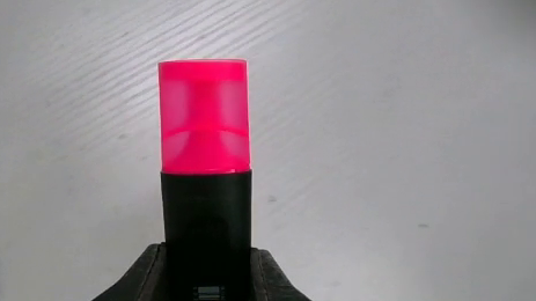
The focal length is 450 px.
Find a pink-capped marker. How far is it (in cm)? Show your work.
Pixel: (203, 94)
Endpoints: (164, 226), (249, 223)
Size in the image = sqrt((249 - 164)^2 + (226 - 223)^2) = 85 px
Real size ≈ 2.5 cm
Distance = focal length * real size / size in the image = 450 * 2.5 / 85 = 13.2 cm
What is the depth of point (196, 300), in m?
0.138
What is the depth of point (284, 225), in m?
0.238
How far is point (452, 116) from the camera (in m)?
0.255
